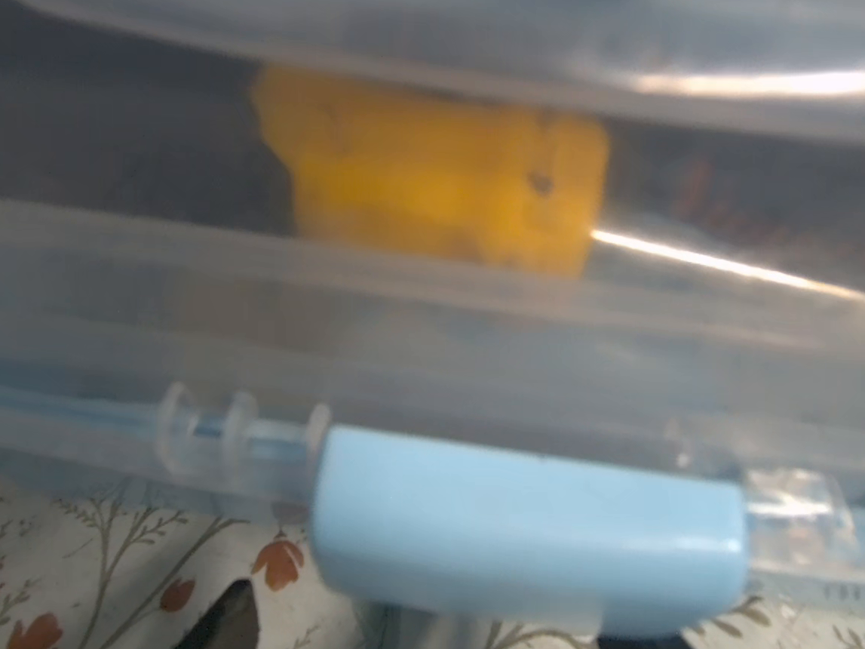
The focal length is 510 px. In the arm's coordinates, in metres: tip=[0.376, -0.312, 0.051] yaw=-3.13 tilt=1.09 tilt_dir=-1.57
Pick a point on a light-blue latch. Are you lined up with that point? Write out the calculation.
Light-blue latch: at (526, 536)
Where the gripper would land if lowered vertically: (423, 609)
Gap right in the image ≈ 0.010 m
Gap up in the image ≈ 0.001 m
Image right, in the arm's axes = (cos(yaw), sin(yaw)) = (cos(-3.13), sin(-3.13)) = (-1.000, -0.012)
Image up, in the arm's axes = (-sin(yaw), cos(yaw)) = (0.012, -1.000)
Move = gap right × image right + gap up × image up = 0.010 × (-1.000, -0.012) + 0.001 × (0.012, -1.000) = (-0.010, -0.001) m
Goal = tip + move = (0.376, -0.312) + (-0.010, -0.001) = (0.366, -0.313) m
Distance to move = √((-0.010)² + (-0.001)²) = 0.010 m
Lined up (within 0.02 m)? 0.010 < 0.02, so yes
